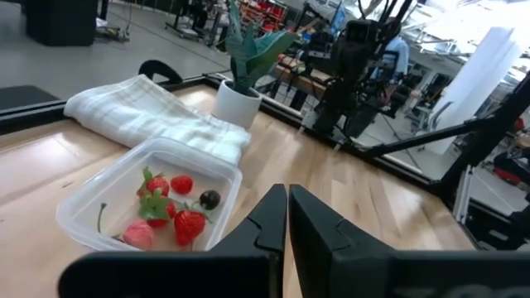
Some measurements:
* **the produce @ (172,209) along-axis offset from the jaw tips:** 5.6 inches
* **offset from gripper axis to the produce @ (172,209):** left: 4.2 inches and down: 3.8 inches
